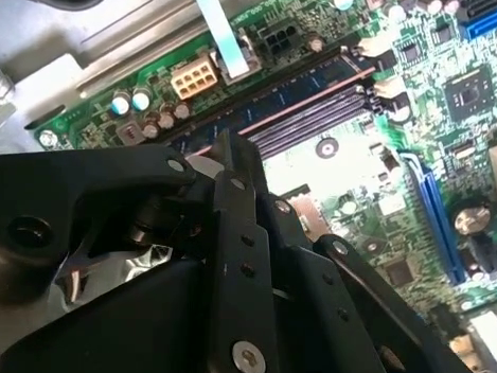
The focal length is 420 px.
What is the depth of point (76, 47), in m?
0.20
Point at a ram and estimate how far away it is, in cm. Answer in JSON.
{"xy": [289, 100], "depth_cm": 16.8}
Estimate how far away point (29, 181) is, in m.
0.08
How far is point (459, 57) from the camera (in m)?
0.19
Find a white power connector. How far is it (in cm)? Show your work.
Pixel: (195, 80)
Edge pixels: (173, 88), (214, 66)
Size in the image = √((214 − 173)² + (88 − 66)²) = 47 px
Real size ≈ 2.0 cm
Depth = focal length × real size / size in the image = 420 × 2.0 / 47 = 17.9 cm
